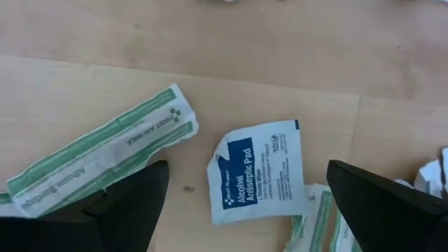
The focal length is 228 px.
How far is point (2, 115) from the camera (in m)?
0.10
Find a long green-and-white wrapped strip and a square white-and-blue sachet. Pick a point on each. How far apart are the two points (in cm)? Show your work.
Long green-and-white wrapped strip: at (105, 157), depth ≈ 10.2 cm
Square white-and-blue sachet: at (258, 171), depth ≈ 11.3 cm
Gap in the image plane ≈ 7.1 cm
Depth gap = 11.3 - 10.2 = 1.1 cm
Straight-line distance = √(gap in the image plane² + depth gap²) = √(7.1² + 1.1²) = 7.2 cm
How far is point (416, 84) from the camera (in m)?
0.12
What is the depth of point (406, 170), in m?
0.13
